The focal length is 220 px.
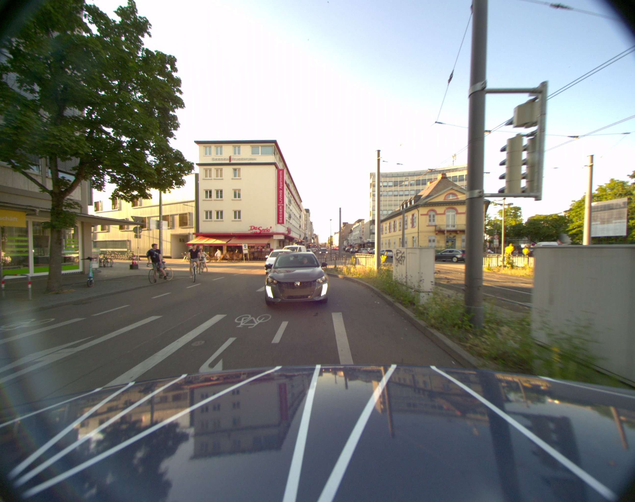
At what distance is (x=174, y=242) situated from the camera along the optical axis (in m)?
33.1

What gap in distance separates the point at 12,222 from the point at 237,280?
871cm

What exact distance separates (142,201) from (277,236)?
60.0 feet

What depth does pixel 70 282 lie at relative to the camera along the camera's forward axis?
11043 millimetres

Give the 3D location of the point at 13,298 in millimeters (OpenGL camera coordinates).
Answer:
(-10609, -1558, -7749)

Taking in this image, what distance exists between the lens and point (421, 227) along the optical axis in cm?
3792

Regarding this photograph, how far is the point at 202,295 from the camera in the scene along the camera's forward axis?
832 centimetres

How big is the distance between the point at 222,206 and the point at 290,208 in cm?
1670

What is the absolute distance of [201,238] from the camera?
1143 inches

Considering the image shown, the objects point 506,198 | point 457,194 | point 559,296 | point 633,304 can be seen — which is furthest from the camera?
point 457,194

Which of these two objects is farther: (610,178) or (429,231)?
(610,178)

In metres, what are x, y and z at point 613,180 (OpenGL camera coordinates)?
(70.06, 17.32, -53.00)

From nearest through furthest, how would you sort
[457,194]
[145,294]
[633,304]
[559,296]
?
[633,304]
[559,296]
[145,294]
[457,194]

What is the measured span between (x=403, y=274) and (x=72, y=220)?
37.5 ft

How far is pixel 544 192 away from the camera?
149 inches

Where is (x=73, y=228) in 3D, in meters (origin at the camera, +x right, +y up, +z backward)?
(-8.74, 0.90, -7.93)

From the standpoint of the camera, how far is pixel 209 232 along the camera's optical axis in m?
30.2

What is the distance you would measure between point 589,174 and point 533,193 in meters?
13.5

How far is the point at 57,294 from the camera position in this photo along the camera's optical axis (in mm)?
7914

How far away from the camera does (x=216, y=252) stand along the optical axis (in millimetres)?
33238

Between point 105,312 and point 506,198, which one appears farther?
point 105,312

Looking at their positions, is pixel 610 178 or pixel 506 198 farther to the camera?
pixel 610 178

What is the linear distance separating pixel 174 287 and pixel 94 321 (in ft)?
15.4
